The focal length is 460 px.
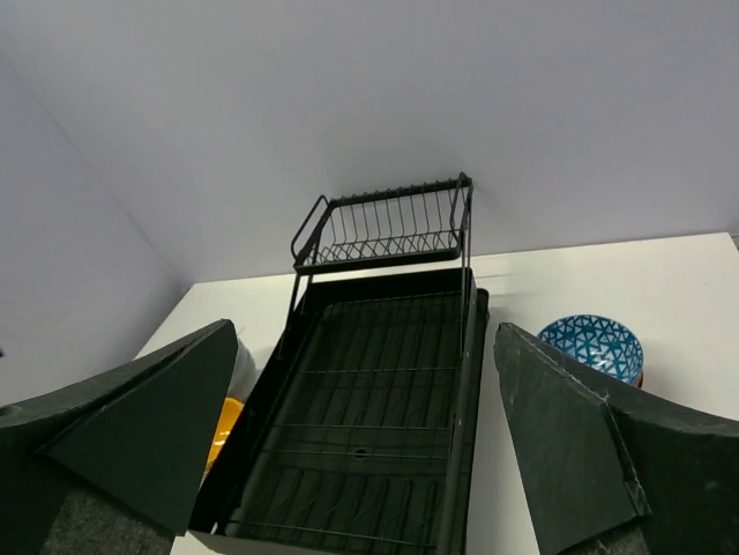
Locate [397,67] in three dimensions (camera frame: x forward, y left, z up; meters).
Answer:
(0.666, -0.028, 0.306)

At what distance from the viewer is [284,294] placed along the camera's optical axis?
0.959m

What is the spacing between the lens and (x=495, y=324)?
2.309 ft

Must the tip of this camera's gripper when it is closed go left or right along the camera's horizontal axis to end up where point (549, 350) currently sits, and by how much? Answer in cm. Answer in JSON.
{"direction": "right", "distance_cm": 4.8}

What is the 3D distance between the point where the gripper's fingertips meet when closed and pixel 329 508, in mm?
462

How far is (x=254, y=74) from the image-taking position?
2.396 ft

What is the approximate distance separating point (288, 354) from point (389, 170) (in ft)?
1.147

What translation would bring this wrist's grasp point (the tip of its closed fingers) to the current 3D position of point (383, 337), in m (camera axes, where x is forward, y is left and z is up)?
(0.571, -0.013, -0.077)

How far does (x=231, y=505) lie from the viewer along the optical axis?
0.547 meters

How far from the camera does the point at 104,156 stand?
3.059 ft

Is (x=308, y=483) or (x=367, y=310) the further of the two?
(x=367, y=310)

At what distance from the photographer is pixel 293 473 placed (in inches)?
22.96

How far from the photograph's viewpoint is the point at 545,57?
60.8 cm

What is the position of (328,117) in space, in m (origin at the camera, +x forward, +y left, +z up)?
(0.747, 0.083, 0.260)

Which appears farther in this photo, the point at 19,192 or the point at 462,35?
the point at 19,192

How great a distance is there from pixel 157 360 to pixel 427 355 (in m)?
0.579

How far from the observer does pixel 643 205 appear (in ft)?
2.312

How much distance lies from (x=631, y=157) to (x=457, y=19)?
32.0 cm

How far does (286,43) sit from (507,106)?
343mm

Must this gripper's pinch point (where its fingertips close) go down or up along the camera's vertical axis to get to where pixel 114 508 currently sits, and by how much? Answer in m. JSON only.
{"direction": "down", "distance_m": 0.025}

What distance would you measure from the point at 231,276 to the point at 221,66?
19.35 inches

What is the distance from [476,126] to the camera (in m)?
0.694

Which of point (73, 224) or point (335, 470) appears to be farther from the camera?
point (73, 224)

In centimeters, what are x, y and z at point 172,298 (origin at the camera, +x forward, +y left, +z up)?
(113.5, 51.6, -5.6)

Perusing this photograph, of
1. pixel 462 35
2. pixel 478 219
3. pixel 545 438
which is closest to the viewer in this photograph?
pixel 545 438

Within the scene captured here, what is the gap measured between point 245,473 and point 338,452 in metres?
0.121

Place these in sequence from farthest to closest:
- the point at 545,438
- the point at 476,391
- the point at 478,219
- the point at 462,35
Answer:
1. the point at 478,219
2. the point at 462,35
3. the point at 476,391
4. the point at 545,438
